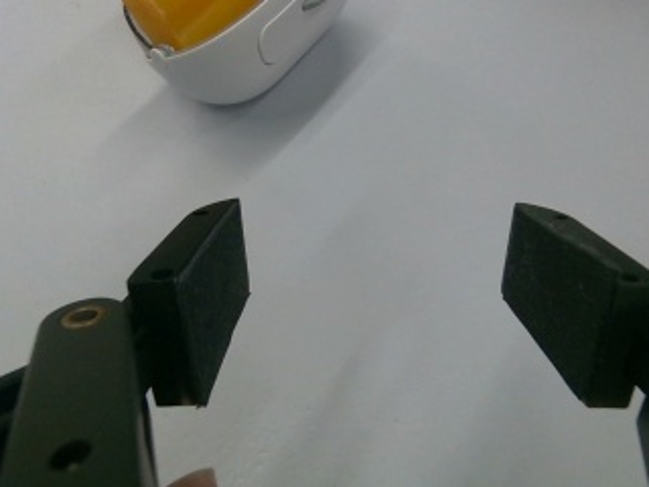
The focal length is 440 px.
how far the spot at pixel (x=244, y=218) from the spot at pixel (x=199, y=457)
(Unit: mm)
108
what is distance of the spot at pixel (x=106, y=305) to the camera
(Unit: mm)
78
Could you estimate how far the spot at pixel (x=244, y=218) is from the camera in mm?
221
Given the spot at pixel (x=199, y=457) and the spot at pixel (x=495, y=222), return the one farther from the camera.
spot at pixel (x=495, y=222)
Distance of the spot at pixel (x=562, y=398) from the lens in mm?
175
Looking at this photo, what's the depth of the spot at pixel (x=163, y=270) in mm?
79
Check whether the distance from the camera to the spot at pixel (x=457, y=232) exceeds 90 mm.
yes
